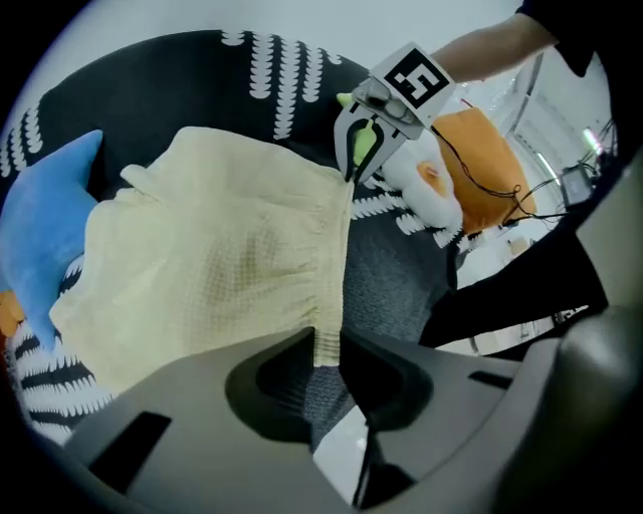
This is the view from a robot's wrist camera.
### Between pixel column 218, row 290 and pixel column 319, row 156, what's the distance?
(A) 379mm (B) 174mm (C) 80mm
A

### What's the depth of pixel column 205, row 265 in this frame?
(A) 37mm (B) 130mm (C) 20mm (D) 70mm
B

### Distance, pixel column 205, row 265 to pixel column 445, row 216?
(A) 210mm (B) 321mm (C) 491mm
C

### Which has the larger depth value, pixel column 248, row 304 or pixel column 445, row 216?
(A) pixel column 445, row 216 (B) pixel column 248, row 304
A

